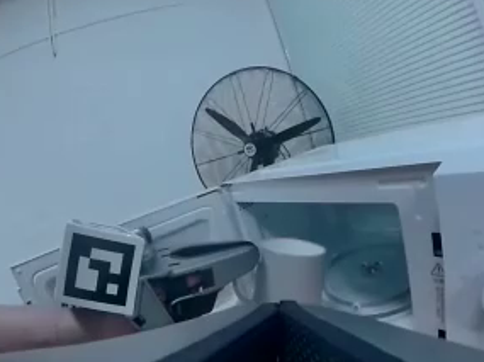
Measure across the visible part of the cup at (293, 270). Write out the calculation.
Physical size ≈ 7.2 cm
Opposite edges: (259, 269), (323, 271)
Size in pixels = √((323 - 259)² + (271 - 269)²) = 64 px
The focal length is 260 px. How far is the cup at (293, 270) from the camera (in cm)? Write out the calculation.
Distance from the camera = focal length × physical size / size in pixels = 260 × 7.2 / 64 = 29.2 cm
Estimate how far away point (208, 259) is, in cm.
24.5
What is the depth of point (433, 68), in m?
0.701
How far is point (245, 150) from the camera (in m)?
1.223
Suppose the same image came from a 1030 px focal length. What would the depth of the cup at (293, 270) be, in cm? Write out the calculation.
Distance from the camera = focal length × physical size / size in pixels = 1030 × 7.2 / 64 = 115.9 cm
